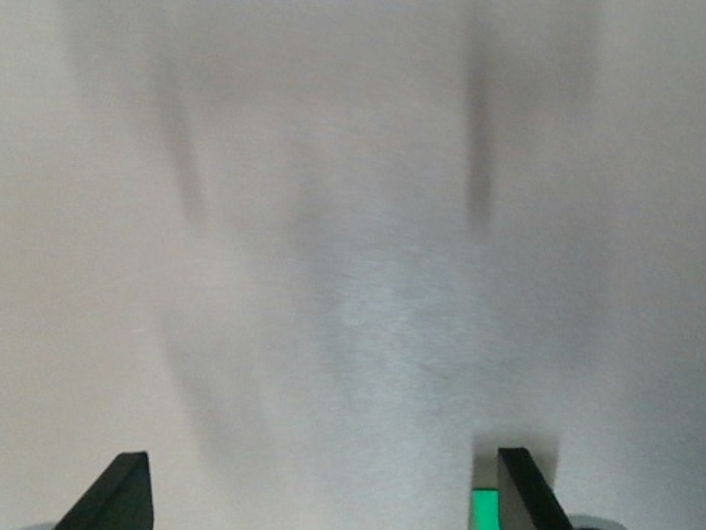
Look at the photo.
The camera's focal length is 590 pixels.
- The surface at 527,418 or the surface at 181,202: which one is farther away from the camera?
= surface at 527,418
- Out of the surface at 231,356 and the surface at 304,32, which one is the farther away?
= surface at 231,356
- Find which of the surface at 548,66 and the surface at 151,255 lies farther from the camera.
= surface at 151,255
